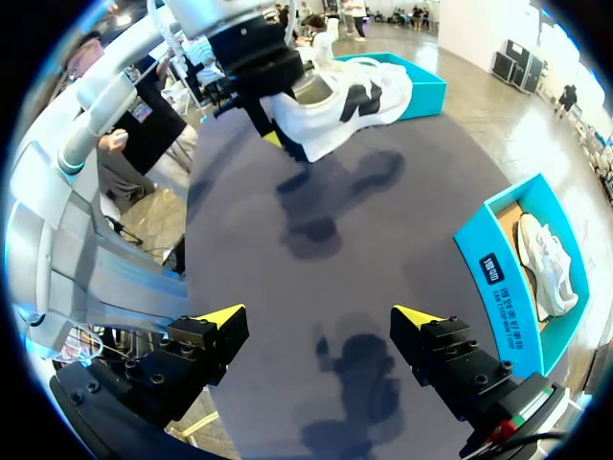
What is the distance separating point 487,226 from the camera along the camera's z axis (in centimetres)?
25.7

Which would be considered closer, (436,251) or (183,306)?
(436,251)

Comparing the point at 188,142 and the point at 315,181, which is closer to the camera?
the point at 315,181

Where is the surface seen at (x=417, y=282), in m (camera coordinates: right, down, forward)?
(0.191, 0.091, 0.356)

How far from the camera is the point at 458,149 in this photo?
47.1cm

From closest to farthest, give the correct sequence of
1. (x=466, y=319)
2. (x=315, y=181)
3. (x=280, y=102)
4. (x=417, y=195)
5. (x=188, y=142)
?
(x=280, y=102)
(x=466, y=319)
(x=417, y=195)
(x=315, y=181)
(x=188, y=142)

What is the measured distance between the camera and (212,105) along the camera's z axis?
2627 millimetres

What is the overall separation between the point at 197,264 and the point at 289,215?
276 millimetres

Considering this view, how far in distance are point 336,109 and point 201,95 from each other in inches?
160.86

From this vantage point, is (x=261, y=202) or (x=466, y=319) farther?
(x=261, y=202)

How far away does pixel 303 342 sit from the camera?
0.346m

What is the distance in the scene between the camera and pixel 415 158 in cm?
47.7

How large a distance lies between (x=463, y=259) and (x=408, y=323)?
372 millimetres

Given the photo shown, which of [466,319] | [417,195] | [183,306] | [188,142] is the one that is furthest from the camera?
[188,142]

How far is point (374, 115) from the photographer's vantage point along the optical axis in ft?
0.912

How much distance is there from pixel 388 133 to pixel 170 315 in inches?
41.95

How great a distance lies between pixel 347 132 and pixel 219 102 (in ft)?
11.868

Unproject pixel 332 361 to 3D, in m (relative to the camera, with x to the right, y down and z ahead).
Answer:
(0.024, 0.235, 0.323)

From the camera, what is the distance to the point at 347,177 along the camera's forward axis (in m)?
0.481

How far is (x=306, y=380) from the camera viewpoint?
31.3cm

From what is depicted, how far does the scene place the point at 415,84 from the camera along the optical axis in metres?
0.424

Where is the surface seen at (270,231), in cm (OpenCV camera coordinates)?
(-11.3, -1.0, 45.6)

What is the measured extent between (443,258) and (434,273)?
0.042 metres
